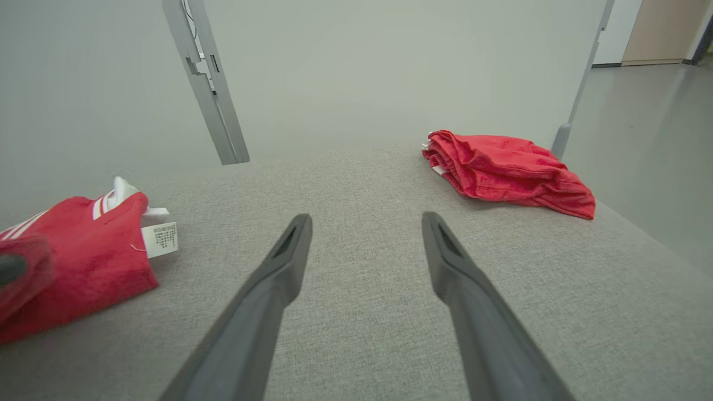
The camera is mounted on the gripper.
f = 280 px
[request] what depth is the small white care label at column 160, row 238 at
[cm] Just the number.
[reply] 24
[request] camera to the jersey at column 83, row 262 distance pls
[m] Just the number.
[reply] 0.20
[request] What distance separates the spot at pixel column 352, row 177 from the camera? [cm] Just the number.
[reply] 36
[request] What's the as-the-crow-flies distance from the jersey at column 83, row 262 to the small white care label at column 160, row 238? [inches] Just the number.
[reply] 2
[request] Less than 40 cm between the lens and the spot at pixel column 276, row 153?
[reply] No
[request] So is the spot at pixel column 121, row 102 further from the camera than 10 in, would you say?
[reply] Yes
